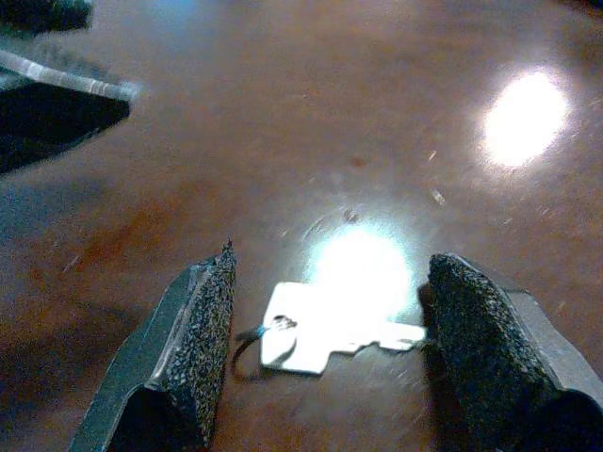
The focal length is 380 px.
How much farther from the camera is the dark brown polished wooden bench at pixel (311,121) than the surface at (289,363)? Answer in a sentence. The additional distance from the camera to the dark brown polished wooden bench at pixel (311,121), beyond the surface at (289,363), is 6cm.
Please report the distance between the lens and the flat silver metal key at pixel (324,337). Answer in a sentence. The distance from the camera to the flat silver metal key at pixel (324,337) comes out to 10cm.
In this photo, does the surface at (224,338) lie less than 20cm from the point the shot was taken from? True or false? True.
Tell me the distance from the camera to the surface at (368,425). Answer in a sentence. The range from the camera to the surface at (368,425) is 9cm.
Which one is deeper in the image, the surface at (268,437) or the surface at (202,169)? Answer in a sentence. From the camera's viewpoint, the farther of the surface at (202,169) and the surface at (268,437) is the surface at (202,169).
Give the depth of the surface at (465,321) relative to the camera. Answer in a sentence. The estimated depth of the surface at (465,321) from the camera is 9cm.
